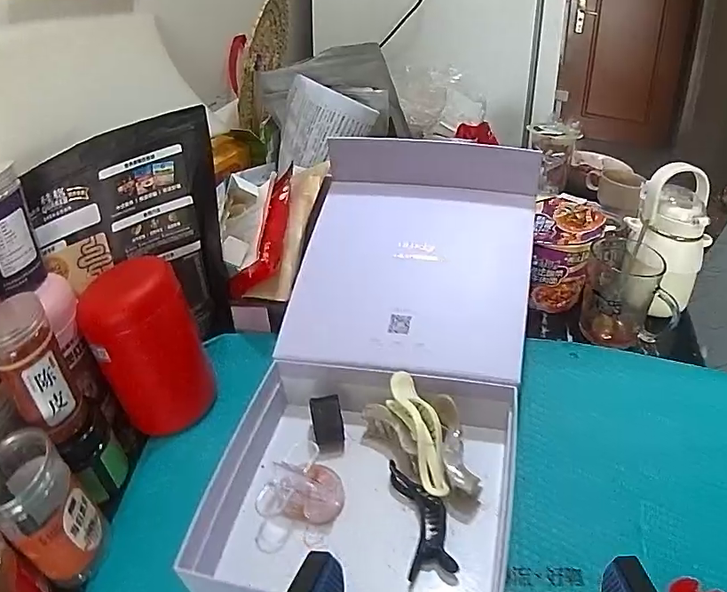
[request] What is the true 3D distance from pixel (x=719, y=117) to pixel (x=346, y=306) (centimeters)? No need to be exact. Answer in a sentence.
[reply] A string stretched from pixel (x=719, y=117) to pixel (x=346, y=306) would measure 342 centimeters.
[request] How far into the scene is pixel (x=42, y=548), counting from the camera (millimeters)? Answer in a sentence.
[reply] Relative to the camera, pixel (x=42, y=548) sits at a depth of 340 millimeters.
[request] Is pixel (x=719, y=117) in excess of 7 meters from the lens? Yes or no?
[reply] No
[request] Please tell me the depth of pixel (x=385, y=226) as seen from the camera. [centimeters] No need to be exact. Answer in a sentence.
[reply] The camera is separated from pixel (x=385, y=226) by 56 centimeters.
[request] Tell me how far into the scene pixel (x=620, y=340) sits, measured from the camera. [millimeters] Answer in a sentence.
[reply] Along the camera's viewing axis, pixel (x=620, y=340) is 565 millimeters out.
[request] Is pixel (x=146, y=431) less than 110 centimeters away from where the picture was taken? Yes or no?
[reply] Yes
